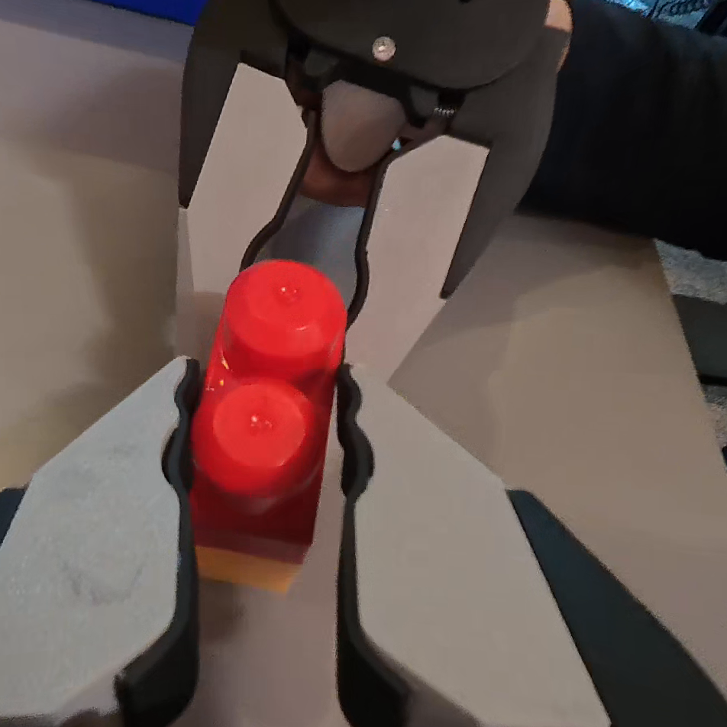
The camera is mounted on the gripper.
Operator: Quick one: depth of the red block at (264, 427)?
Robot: Roughly 11.7cm.
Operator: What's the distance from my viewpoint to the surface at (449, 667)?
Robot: Roughly 6.8cm.
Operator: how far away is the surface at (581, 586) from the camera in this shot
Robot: Roughly 8.1cm.
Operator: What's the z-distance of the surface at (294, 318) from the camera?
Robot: Roughly 13.1cm.
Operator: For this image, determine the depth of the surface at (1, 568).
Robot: Roughly 7.1cm.
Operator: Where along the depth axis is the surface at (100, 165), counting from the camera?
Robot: Roughly 27.2cm.
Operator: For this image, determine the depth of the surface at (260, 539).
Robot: Roughly 12.7cm.
